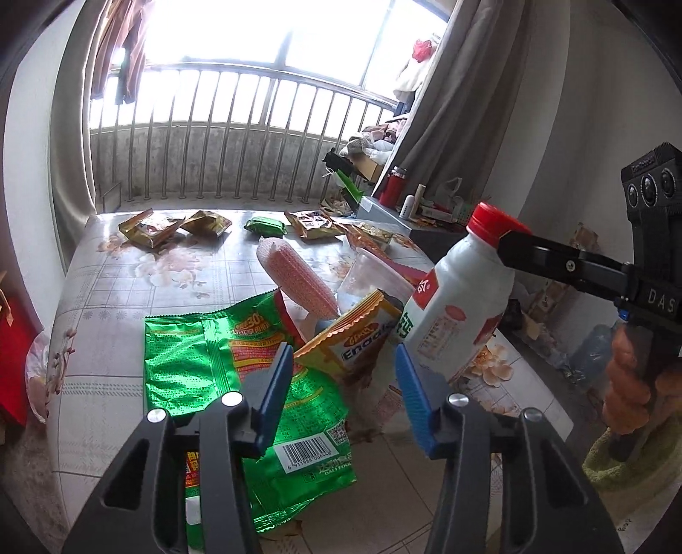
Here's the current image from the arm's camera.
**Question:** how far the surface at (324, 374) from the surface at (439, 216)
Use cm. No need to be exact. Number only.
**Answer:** 114

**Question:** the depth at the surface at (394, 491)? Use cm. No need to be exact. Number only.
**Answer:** 16

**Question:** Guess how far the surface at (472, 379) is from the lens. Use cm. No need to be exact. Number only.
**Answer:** 29

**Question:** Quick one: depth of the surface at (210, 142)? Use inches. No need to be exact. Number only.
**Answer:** 60

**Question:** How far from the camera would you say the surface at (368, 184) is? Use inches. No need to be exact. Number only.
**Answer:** 59

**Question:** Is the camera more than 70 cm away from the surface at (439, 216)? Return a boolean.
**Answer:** True

